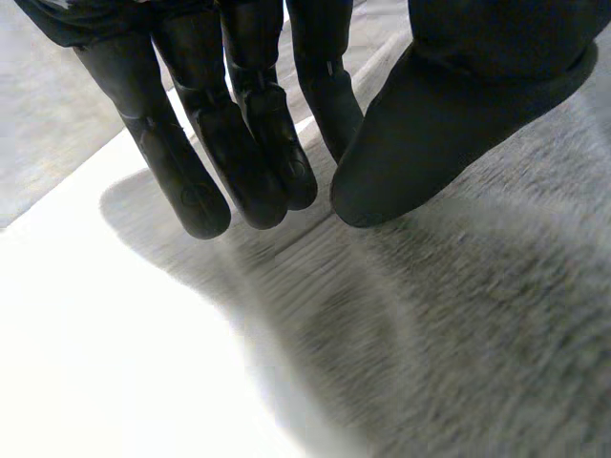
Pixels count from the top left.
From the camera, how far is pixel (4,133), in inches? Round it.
19

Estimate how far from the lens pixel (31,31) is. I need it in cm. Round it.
48

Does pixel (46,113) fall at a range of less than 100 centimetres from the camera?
Yes.

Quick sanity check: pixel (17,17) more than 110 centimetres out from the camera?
No.

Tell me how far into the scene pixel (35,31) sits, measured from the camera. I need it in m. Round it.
0.48

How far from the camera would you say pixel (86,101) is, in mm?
533

